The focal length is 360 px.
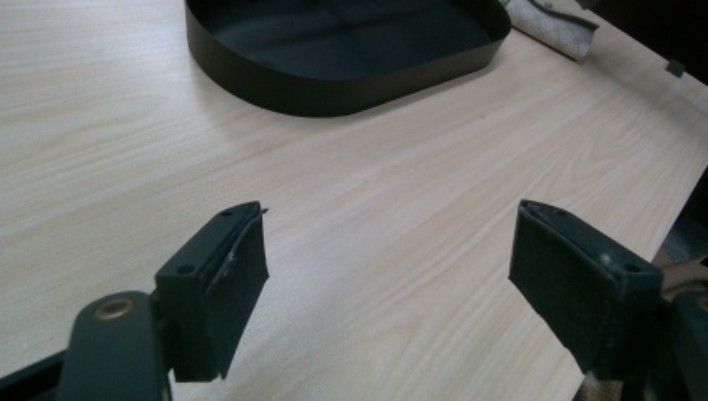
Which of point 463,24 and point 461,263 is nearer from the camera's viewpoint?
point 461,263

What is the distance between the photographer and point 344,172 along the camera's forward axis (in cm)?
20.9

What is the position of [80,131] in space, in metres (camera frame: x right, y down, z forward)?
(-0.135, -0.034, 0.178)

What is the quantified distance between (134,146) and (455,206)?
0.178 m

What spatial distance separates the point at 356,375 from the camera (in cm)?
14.8

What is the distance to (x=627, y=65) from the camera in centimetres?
42.8

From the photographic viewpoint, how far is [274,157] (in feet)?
0.661

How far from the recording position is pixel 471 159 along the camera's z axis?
0.810ft

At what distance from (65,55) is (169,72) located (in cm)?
5.3

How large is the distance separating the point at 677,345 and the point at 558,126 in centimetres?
28.7

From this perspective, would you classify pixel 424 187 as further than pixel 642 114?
No

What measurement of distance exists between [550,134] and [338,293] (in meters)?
0.230

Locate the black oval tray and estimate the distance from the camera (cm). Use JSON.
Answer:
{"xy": [334, 82], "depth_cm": 21.0}

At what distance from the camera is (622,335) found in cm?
6.7

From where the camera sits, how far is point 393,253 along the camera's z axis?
18.7 centimetres

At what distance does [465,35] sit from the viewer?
0.348 m

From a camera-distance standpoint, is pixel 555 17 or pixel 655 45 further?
pixel 655 45

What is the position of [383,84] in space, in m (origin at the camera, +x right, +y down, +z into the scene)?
(0.019, -0.076, 0.235)
